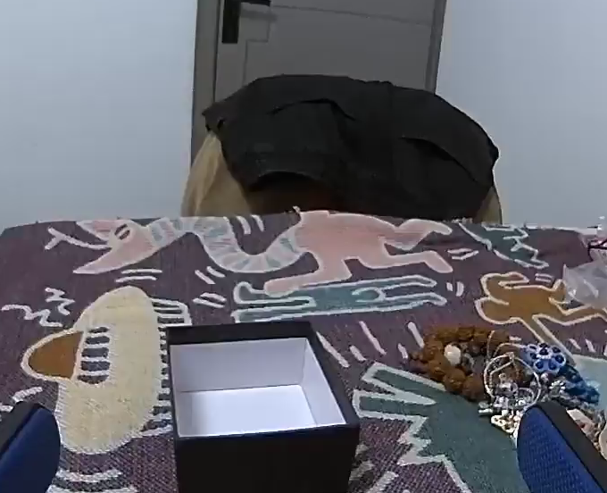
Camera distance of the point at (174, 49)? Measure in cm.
167.0 centimeters
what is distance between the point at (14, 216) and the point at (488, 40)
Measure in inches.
66.9 inches
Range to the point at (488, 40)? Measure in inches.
62.9 inches
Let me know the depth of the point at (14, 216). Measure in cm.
173.5 centimeters
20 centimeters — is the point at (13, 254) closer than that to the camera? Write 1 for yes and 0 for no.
0
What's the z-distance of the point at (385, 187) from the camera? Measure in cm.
85.1 centimeters
